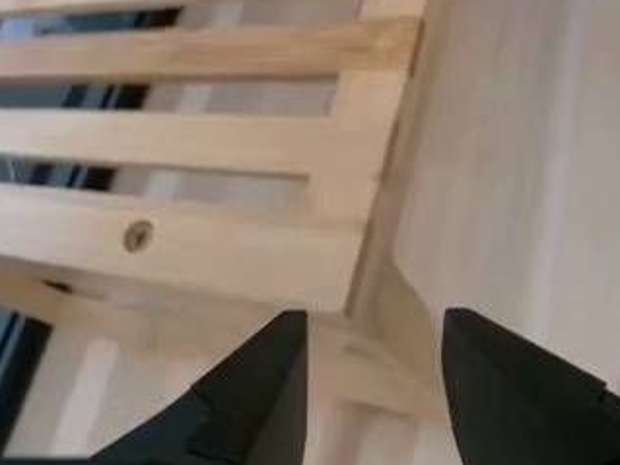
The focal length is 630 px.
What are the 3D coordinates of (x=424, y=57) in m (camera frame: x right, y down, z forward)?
(0.027, -0.042, 0.151)

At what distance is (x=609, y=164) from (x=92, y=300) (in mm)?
290

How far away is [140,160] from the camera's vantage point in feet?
0.54

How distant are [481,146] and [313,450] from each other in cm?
17.1

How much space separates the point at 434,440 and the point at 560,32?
0.719ft

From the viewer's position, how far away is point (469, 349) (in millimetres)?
93

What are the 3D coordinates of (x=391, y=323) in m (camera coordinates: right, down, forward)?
(0.019, 0.022, 0.148)

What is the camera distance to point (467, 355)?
9.5cm

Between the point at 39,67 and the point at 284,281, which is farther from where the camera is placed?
the point at 39,67

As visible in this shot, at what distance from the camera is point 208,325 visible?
339mm

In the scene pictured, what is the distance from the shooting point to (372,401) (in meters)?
0.29

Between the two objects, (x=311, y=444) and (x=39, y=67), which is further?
(x=311, y=444)

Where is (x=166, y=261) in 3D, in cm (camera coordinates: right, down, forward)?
(-3.3, 0.7, 14.6)

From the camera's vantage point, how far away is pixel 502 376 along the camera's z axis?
0.08 m

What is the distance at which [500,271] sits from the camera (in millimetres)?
293

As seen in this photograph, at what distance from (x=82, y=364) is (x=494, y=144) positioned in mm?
261

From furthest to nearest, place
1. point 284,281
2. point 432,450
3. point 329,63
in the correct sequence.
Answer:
point 432,450
point 329,63
point 284,281

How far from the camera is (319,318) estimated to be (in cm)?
12.9

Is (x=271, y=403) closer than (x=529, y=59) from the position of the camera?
Yes

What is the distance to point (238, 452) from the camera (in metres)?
0.06

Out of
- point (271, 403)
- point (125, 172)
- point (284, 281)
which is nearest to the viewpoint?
point (271, 403)

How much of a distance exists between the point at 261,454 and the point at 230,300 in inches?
2.92

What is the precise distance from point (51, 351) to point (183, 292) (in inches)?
10.72
